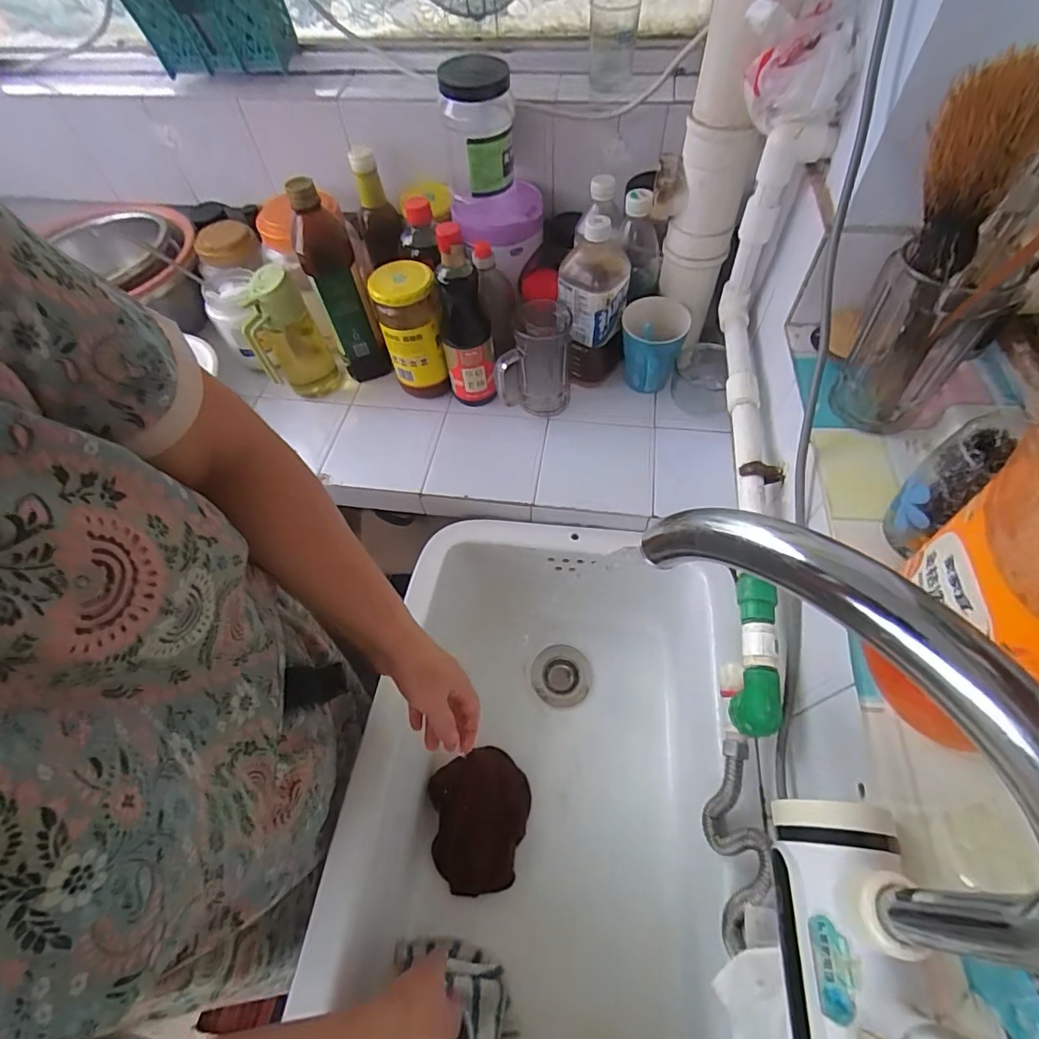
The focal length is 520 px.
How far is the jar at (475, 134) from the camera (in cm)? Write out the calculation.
Edge pixels: (469, 53), (487, 197)
True size ~ 18.5 cm
Apparent size = sqrt((487 - 469)**2 + (197 - 53)**2) = 145 px
Distance = focal length * true size / apparent size = 520 * 18.5 / 145 = 66.3 cm
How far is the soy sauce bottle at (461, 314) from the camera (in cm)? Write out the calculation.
Edge pixels: (452, 221), (474, 406)
True size ~ 23.9 cm
Apparent size = sqrt((474 - 452)**2 + (406 - 221)**2) = 186 px
Distance = focal length * true size / apparent size = 520 * 23.9 / 186 = 66.8 cm
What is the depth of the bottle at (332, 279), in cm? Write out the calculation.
Edge pixels: (300, 176), (368, 381)
True size ~ 29.7 cm
Apparent size = sqrt((368 - 300)**2 + (381 - 176)**2) = 216 px
Distance = focal length * true size / apparent size = 520 * 29.7 / 216 = 71.5 cm
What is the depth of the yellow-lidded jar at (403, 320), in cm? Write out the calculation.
Edge pixels: (398, 260), (418, 396)
True size ~ 19.2 cm
Apparent size = sqrt((418 - 398)**2 + (396 - 260)**2) = 137 px
Distance = focal length * true size / apparent size = 520 * 19.2 / 137 = 72.9 cm
